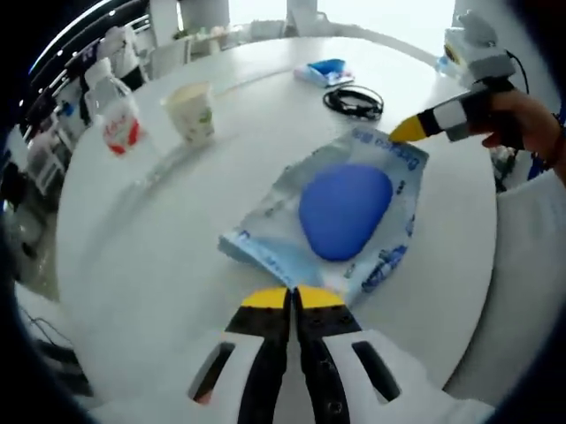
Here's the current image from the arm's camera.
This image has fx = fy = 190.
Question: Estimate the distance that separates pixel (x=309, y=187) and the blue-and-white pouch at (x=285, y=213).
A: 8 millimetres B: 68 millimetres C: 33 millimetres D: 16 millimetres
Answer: C

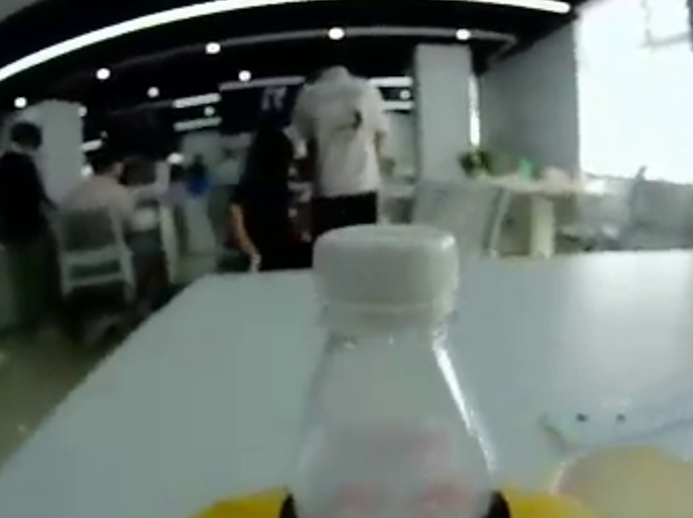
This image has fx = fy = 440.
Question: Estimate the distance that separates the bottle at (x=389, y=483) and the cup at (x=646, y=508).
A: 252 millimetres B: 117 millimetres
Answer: B

